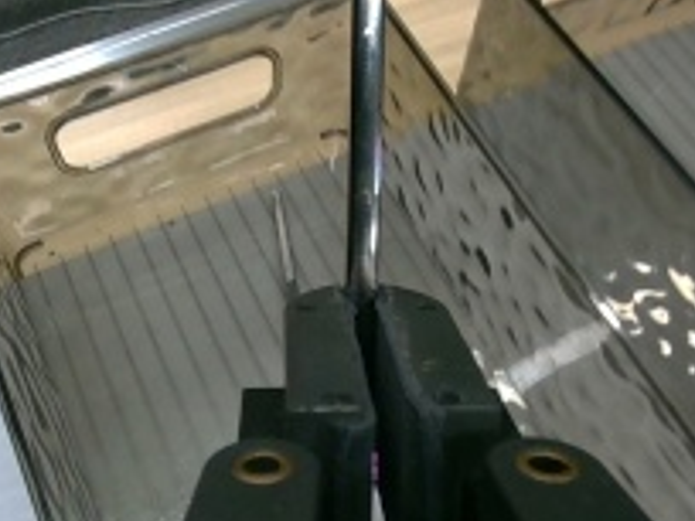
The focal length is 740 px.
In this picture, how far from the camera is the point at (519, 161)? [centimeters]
30.5 centimeters
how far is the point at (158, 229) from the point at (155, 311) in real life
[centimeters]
3.5 centimeters
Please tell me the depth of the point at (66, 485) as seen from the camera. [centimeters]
20.0 centimeters
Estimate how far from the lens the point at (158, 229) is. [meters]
0.288 meters
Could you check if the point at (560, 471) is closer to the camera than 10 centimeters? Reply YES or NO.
YES
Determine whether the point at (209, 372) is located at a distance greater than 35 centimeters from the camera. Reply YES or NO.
NO
